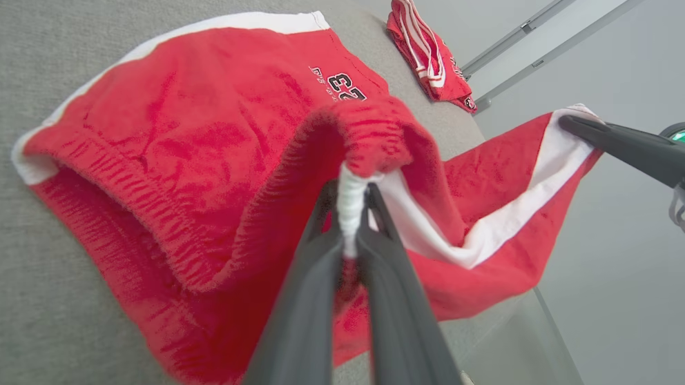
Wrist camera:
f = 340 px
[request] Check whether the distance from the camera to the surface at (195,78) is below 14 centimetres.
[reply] No.
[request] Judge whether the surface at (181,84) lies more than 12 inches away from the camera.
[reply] No.
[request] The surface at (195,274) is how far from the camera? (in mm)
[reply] That's 153 millimetres.
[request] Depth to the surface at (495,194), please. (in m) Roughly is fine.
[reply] Roughly 0.21 metres from the viewpoint.
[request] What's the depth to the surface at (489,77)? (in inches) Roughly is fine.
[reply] 49 inches, roughly.
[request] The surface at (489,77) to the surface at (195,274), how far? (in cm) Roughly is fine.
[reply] About 135 centimetres.
